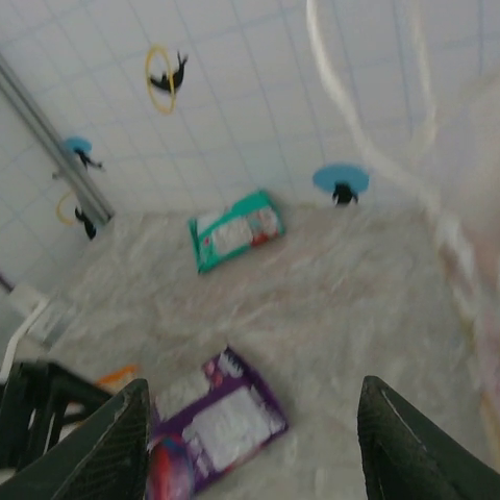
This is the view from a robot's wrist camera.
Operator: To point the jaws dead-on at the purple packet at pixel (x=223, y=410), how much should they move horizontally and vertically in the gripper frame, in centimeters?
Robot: It's 2.8 cm to the left and 24.6 cm down in the gripper's frame.
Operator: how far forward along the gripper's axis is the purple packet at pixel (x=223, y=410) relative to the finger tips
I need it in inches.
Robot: Looks like 8.7 in.
